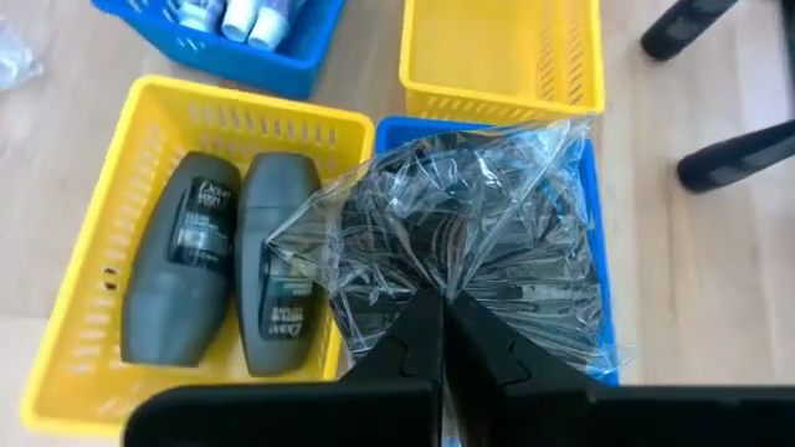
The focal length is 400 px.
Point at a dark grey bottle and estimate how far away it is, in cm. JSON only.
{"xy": [178, 293], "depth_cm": 17.7}
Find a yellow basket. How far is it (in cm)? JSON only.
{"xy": [183, 117], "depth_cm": 20.3}
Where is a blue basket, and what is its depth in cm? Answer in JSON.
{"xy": [280, 72], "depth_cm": 21.2}
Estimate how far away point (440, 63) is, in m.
0.275
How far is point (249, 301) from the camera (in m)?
0.188
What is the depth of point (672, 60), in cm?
30.8
